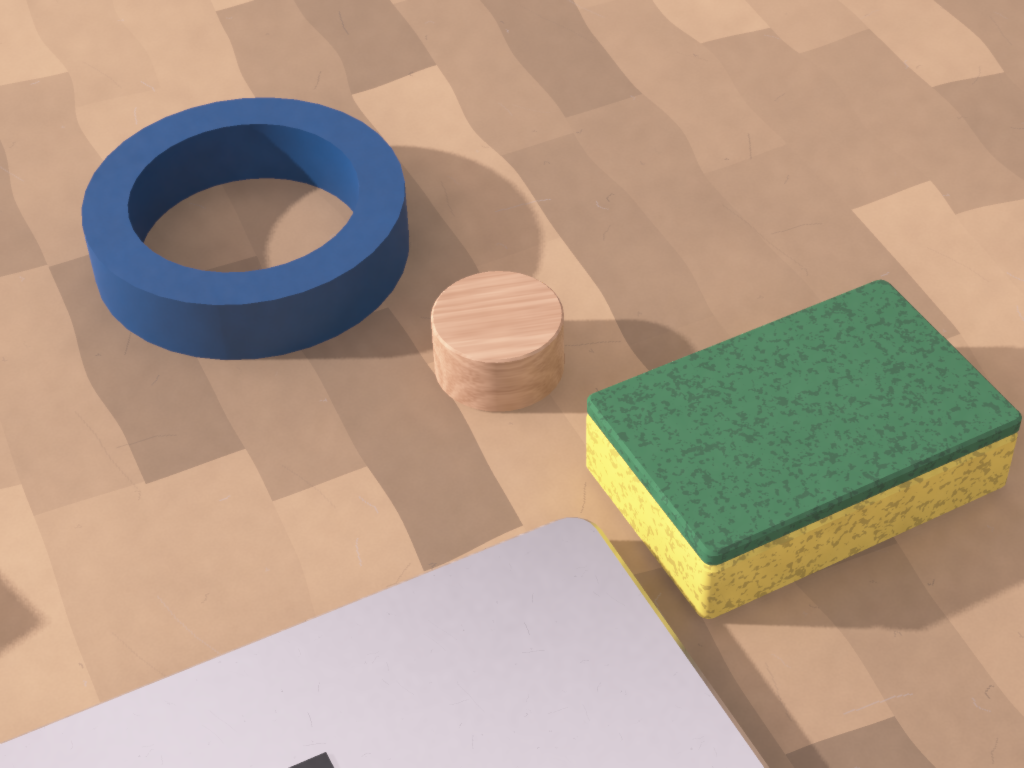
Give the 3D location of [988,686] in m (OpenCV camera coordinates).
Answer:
(0.128, 0.081, 0.503)

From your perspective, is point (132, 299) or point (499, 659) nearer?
point (499, 659)

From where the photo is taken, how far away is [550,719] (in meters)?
0.485

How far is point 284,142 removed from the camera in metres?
0.648

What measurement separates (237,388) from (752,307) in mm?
167

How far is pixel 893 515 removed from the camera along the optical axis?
53.0cm

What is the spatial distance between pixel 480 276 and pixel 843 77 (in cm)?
18.8

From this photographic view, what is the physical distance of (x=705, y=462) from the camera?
0.521 metres

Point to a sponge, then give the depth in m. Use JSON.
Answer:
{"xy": [798, 445], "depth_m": 0.525}

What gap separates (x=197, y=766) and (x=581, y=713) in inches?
3.90

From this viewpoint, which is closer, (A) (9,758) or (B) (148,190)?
(A) (9,758)

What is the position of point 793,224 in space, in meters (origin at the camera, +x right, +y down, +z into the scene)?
(0.096, -0.054, 0.637)

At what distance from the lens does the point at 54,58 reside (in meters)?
0.714

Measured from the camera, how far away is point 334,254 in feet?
1.953

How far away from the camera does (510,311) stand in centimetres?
57.7

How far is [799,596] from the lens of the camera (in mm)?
526

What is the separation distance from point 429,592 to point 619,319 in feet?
0.438

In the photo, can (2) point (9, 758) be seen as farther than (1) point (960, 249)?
No
